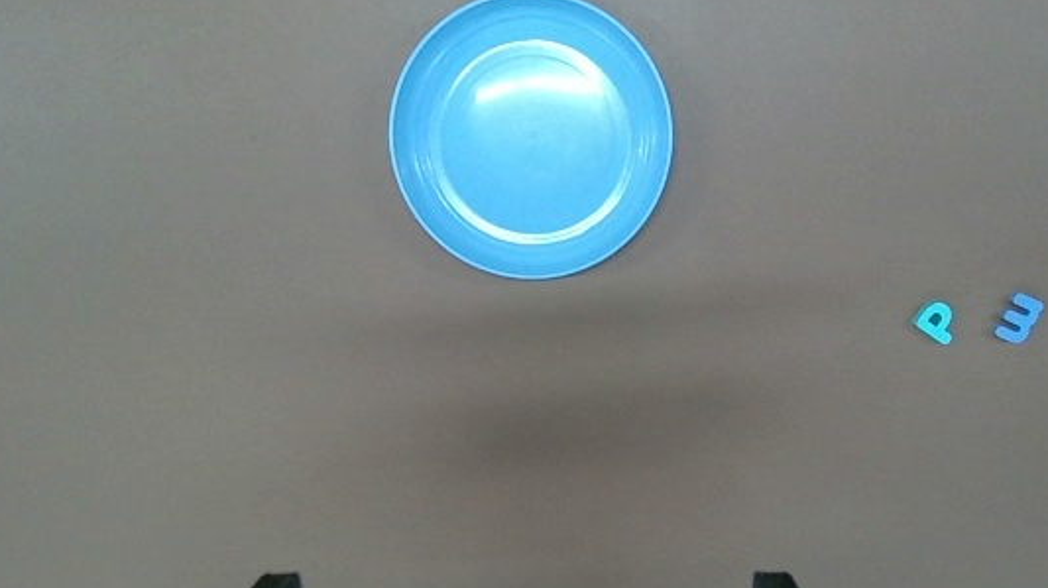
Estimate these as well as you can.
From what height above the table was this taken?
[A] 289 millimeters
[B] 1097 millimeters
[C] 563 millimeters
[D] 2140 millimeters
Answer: C
